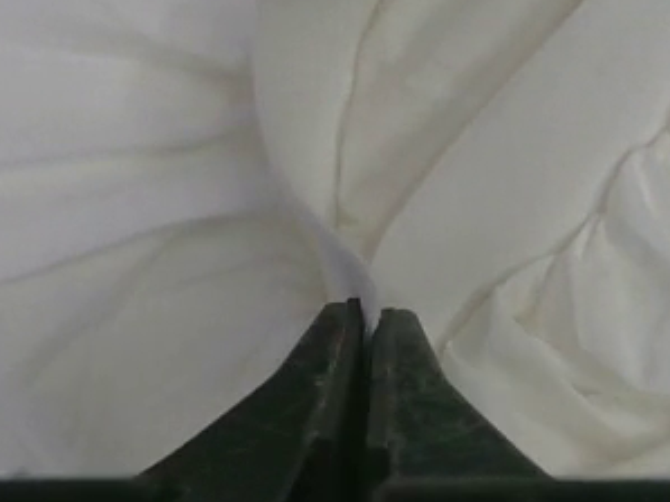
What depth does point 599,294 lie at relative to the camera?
17.6 cm

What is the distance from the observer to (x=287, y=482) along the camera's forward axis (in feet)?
0.251

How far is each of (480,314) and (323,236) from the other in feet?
0.116

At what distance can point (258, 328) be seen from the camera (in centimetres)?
18.8

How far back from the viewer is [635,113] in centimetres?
17.1

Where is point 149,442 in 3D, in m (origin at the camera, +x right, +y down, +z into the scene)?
(-0.039, 0.041, 0.191)

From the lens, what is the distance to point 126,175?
0.186 metres

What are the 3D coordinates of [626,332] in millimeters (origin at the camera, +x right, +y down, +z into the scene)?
(60, 17, 176)

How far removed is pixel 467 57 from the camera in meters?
0.175

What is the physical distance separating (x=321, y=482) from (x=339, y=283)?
3.79 inches

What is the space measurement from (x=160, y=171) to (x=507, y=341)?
80 mm

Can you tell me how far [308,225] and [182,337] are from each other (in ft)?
0.120

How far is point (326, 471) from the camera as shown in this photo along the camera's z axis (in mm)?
87

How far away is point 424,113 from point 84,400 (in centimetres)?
9.4

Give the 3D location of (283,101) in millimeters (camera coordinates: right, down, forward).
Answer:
(-10, -30, 175)

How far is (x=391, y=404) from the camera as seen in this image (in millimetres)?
99

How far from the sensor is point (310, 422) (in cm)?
9.5

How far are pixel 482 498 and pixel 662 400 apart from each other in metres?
0.159
